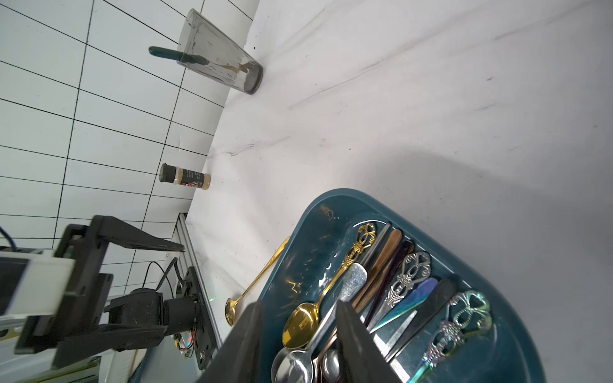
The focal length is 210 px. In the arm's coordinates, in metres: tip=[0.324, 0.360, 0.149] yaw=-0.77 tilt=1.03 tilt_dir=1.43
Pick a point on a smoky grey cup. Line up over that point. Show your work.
Smoky grey cup: at (219, 53)
Spot straight below the gripper: (401, 290)
Gap right in the image ≈ -0.226 m
Gap up in the image ≈ 0.341 m
Image right, in the arm's axes = (cos(yaw), sin(yaw)) = (cos(-0.77), sin(-0.77)) = (0.718, -0.696)
Image up, in the arm's axes = (-sin(yaw), cos(yaw)) = (0.696, 0.718)
Move = gap right × image right + gap up × image up = -0.226 × (0.718, -0.696) + 0.341 × (0.696, 0.718) = (0.075, 0.402) m
Goal = tip + move = (0.324, 0.360) + (0.075, 0.402) = (0.399, 0.762) m
Length of the move = √(0.075² + 0.402²) = 0.409 m
Lined up before the move (within 0.02 m)? 0.409 ≥ 0.02, so no
